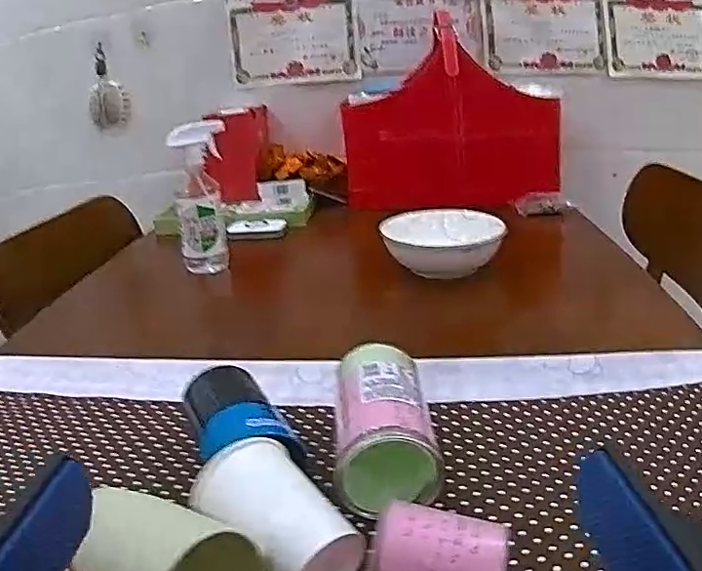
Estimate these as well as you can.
Estimate depth: the spot at pixel (572, 136).
Answer:
125.4 centimeters
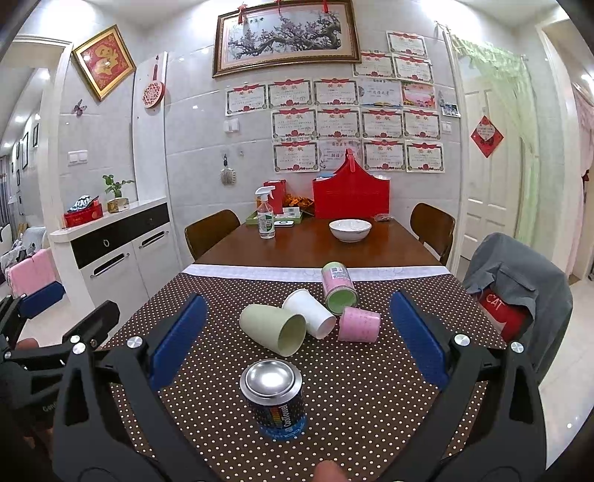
Estimate depth: the spot at pixel (394, 76).
Answer:
112.5 centimeters
